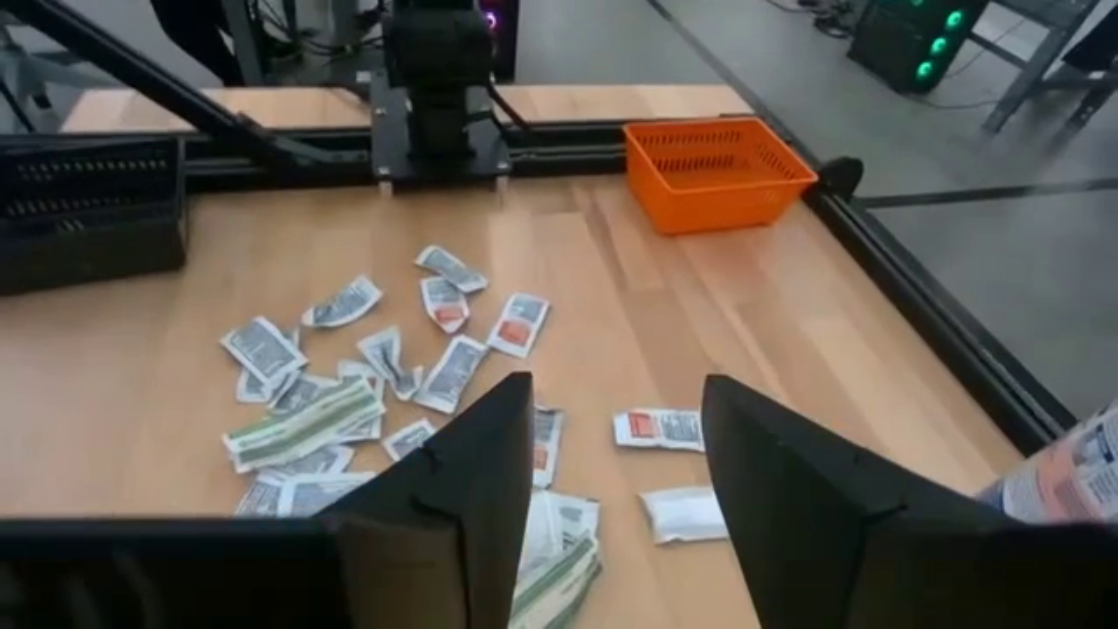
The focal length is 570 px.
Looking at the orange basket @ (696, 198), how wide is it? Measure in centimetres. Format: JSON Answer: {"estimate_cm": 17.0}
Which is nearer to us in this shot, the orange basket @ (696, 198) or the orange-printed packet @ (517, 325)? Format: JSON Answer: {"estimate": "orange-printed packet"}
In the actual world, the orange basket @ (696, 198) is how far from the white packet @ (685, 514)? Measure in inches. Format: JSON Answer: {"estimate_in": 10.8}
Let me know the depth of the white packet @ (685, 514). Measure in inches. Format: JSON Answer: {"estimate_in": 13.3}
